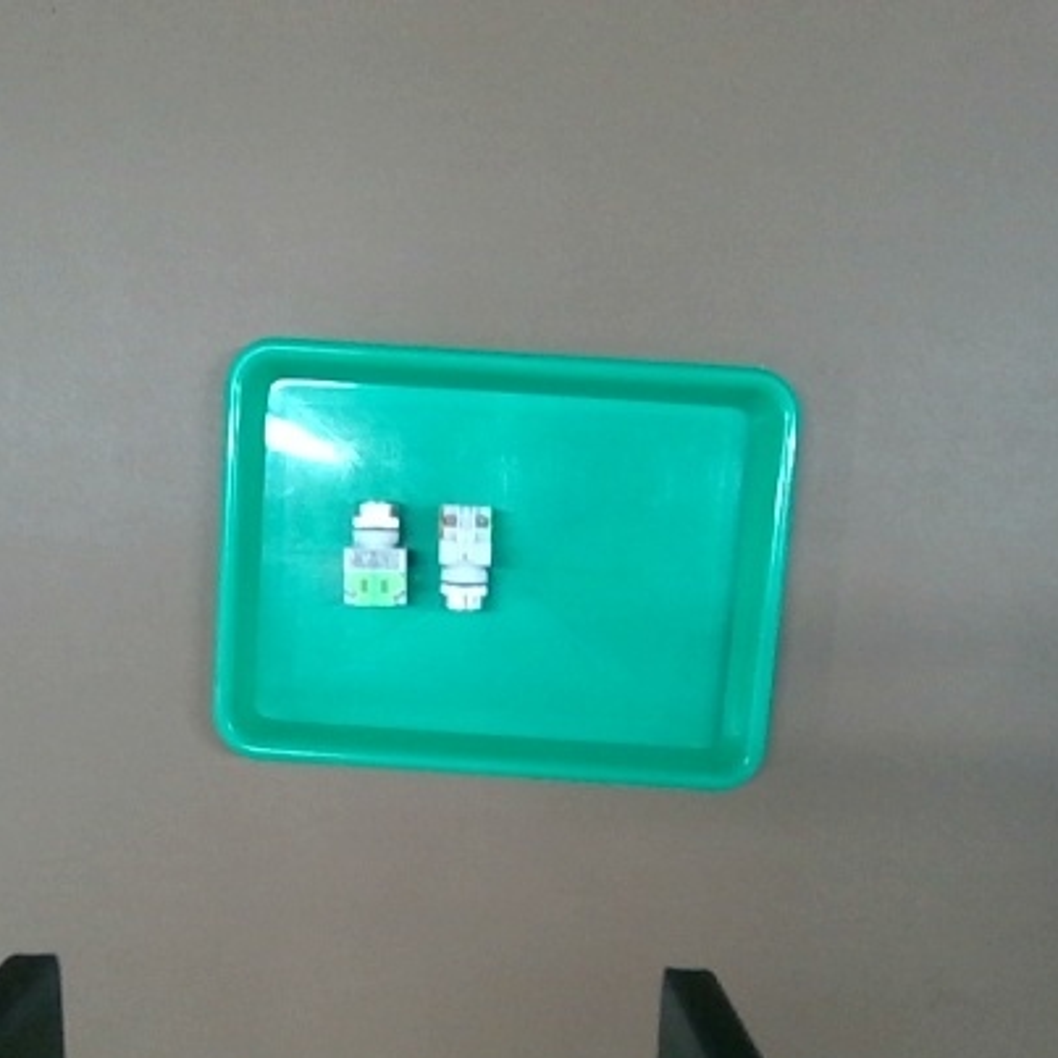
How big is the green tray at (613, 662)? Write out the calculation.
True size ≈ 33.8 cm
Edges: (222, 544), (780, 582)
Apparent size = √((780 - 222)² + (582 - 544)²) = 559 px
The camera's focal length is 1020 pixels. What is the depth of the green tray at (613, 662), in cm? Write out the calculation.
Depth = focal length × true size / apparent size = 1020 × 33.8 / 559 = 61.7 cm
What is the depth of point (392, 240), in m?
0.611
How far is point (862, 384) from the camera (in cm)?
61.6
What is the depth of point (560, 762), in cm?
63.1
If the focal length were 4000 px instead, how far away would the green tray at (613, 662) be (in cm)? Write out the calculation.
Depth = focal length × true size / apparent size = 4000 × 33.8 / 559 = 241.9 cm
